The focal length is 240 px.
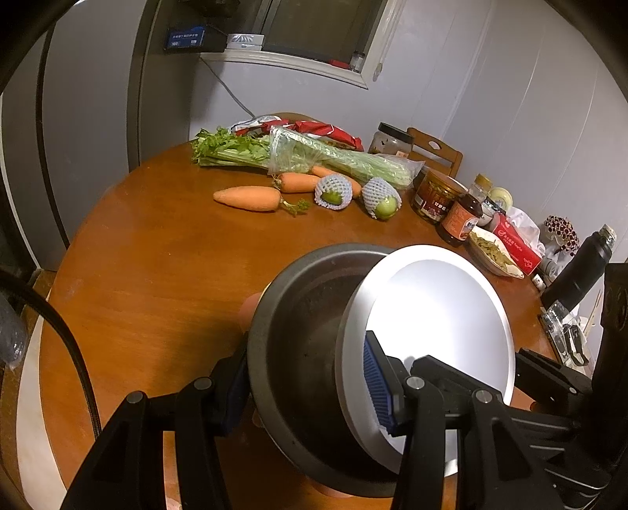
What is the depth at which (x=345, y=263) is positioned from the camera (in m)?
0.14

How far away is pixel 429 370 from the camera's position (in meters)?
0.11

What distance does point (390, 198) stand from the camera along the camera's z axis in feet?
1.16

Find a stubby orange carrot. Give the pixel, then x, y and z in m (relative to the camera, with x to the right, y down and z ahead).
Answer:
[247, 198], at (-0.082, -0.096, 0.287)

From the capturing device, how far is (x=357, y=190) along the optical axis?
38.3 cm

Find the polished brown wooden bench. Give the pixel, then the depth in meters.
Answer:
(156, 275), 0.195 meters

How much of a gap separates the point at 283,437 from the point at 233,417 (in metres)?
0.02

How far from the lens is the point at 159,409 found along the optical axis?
0.205 feet

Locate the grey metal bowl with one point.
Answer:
(305, 353)

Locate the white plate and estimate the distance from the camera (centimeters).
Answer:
(439, 326), 13.1 centimeters

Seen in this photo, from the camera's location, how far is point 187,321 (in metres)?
0.18

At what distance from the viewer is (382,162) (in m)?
0.41

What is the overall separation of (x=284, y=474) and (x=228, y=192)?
30.4cm

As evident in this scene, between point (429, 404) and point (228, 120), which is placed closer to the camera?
point (429, 404)

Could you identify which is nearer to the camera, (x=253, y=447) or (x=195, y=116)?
(x=253, y=447)

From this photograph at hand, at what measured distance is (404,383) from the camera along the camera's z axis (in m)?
0.08

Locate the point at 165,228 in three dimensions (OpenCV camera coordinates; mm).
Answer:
(-169, -53, 240)

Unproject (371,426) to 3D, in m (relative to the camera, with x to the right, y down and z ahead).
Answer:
(0.023, 0.057, 0.075)

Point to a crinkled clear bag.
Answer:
(337, 159)

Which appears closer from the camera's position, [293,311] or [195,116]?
[293,311]

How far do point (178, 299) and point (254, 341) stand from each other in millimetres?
128

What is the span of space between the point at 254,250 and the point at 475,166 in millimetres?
1387
